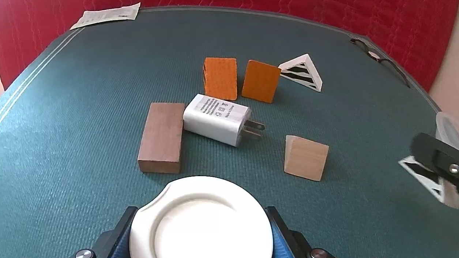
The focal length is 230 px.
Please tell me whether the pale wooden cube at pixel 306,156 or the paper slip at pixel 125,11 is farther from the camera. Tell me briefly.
That would be the paper slip.
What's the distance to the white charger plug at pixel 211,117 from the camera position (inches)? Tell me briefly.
Maybe 6.1 inches.
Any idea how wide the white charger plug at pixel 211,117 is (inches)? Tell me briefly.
roughly 1.2 inches
